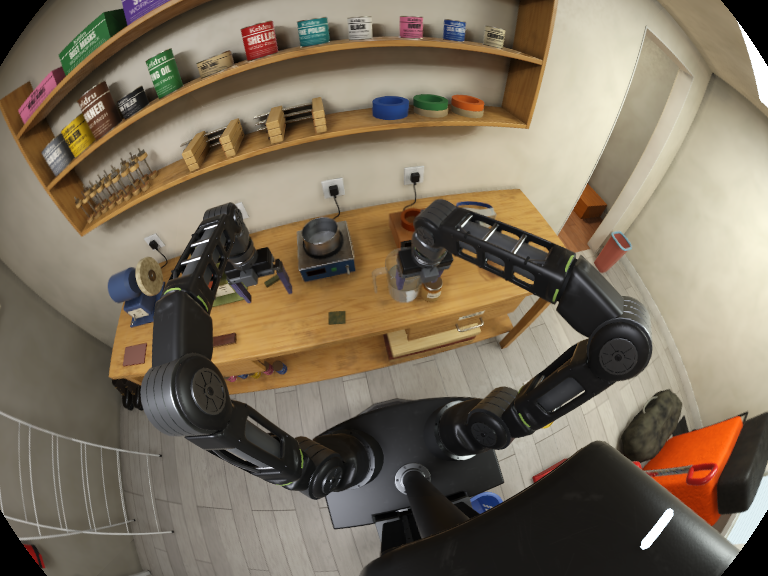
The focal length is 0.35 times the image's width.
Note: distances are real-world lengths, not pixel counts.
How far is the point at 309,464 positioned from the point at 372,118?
2.843 feet

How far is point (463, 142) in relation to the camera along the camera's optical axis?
3.054 feet

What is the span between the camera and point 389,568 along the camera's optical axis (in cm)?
3.3

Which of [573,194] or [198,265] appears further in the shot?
[573,194]

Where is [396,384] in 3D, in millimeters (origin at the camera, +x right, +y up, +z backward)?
(76, -587, -1553)

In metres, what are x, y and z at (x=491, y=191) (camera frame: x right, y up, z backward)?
(0.525, 0.471, -1.175)

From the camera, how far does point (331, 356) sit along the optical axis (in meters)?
1.463

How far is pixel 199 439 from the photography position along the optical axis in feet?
0.748

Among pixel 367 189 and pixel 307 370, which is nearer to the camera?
pixel 367 189

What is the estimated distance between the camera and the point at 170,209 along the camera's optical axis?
0.808 meters

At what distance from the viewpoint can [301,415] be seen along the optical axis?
144.5 cm

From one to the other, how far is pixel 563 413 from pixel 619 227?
2.596m

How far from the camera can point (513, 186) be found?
3.893ft

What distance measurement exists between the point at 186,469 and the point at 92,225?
162.4 cm

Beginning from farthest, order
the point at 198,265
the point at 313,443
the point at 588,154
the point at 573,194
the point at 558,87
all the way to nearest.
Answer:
the point at 573,194
the point at 588,154
the point at 558,87
the point at 313,443
the point at 198,265

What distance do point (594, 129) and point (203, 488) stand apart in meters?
3.136

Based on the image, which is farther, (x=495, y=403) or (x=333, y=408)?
(x=333, y=408)

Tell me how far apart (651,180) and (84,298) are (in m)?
4.310

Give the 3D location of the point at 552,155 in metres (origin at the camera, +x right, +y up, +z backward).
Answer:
(0.847, 0.666, -1.041)

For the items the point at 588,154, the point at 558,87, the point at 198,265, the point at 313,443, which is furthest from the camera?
the point at 588,154

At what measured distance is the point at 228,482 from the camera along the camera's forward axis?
1.167m

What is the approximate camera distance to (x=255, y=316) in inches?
32.82

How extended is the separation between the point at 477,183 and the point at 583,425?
1.712 metres
